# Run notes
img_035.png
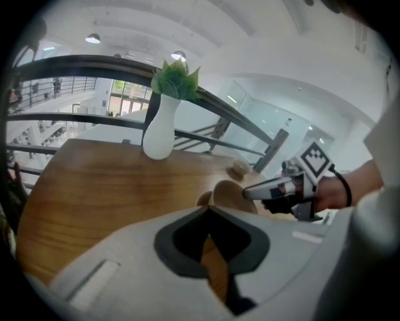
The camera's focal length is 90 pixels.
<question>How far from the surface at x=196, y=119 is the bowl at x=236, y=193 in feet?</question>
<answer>6.8 ft</answer>
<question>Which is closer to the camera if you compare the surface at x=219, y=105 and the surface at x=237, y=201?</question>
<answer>the surface at x=237, y=201</answer>
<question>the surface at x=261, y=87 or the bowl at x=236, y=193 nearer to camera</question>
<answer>the bowl at x=236, y=193</answer>
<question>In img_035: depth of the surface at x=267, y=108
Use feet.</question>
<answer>9.3 ft</answer>
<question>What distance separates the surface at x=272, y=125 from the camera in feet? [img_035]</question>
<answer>9.0 ft</answer>
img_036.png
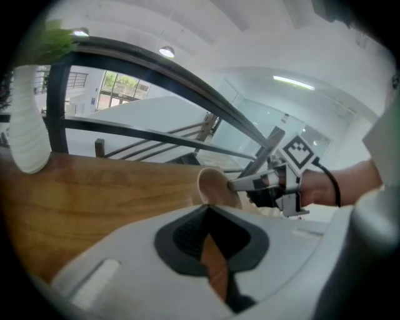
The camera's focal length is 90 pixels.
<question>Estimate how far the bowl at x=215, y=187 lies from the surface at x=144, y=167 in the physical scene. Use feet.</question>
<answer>0.7 ft</answer>
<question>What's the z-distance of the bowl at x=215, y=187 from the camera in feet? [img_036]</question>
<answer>0.7 ft</answer>
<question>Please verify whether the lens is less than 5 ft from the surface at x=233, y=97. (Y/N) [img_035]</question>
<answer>N</answer>
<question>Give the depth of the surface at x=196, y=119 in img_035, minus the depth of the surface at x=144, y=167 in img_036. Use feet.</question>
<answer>5.9 ft</answer>
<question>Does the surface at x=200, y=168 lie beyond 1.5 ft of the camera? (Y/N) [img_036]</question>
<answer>N</answer>
